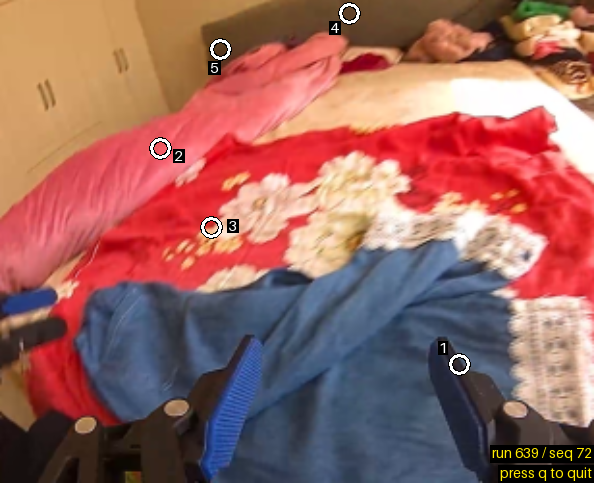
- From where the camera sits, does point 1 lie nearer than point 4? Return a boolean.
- true
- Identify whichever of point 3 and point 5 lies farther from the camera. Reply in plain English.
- Point 5 is farther.
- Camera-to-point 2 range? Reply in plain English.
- 73.5 centimetres.
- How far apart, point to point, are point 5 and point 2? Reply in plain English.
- About 187.7 centimetres apart.
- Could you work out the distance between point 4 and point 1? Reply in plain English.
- I'd say 221.3 centimetres.
